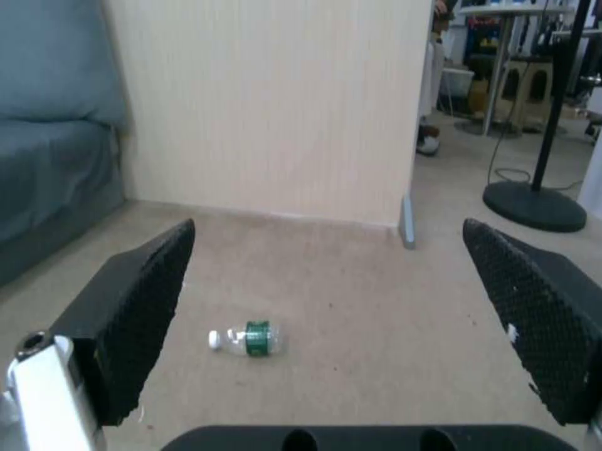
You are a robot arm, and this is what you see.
Prompt: How far do you reckon the surface at (170, 149) is from the surface at (556, 169)? I need it in inches.
Response: The distance is about 96.0 inches.

Prompt: How much greater is the camera distance to the surface at (387, 238) than to the surface at (456, 324)? I need it in inches.
Response: Estimated 14.3 inches.

Prompt: I want to know how far the surface at (556, 169) is from the camera. I need it in inches.
Response: Around 81.1 inches.

